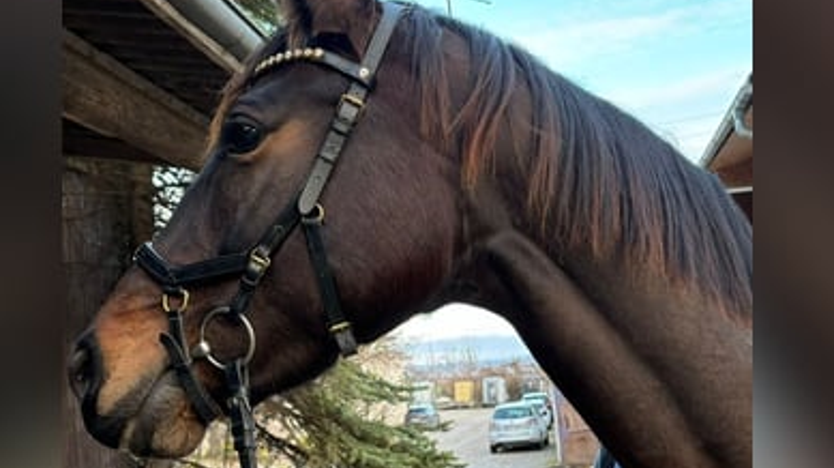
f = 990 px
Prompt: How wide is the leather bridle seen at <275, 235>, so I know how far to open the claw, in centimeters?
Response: 26.5

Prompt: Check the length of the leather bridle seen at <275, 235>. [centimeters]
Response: 52.6

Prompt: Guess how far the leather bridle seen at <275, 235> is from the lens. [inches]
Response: 46.2

